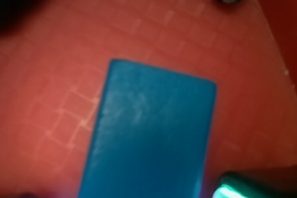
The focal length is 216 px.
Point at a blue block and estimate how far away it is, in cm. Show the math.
Location: (148, 179)
Edge pixels: (85, 170), (198, 196)
Apparent size = √((198 - 85)² + (196 - 170)²) = 116 px
True size ≈ 3.7 cm
Depth = focal length × true size / apparent size = 216 × 3.7 / 116 = 6.9 cm
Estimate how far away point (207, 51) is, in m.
0.076
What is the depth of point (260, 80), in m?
0.076
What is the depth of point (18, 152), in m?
0.071
